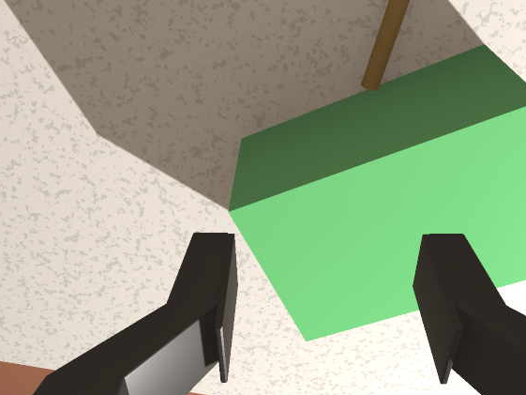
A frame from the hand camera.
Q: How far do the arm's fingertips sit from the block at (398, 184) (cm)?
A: 2.8 cm
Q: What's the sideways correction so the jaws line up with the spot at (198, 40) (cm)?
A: Left 3.7 cm
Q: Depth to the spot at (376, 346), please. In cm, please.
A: 22.6 cm
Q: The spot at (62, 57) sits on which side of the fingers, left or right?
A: Left
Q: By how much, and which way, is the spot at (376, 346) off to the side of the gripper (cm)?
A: Right 3.1 cm
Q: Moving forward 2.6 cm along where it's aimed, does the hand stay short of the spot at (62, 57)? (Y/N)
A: Y
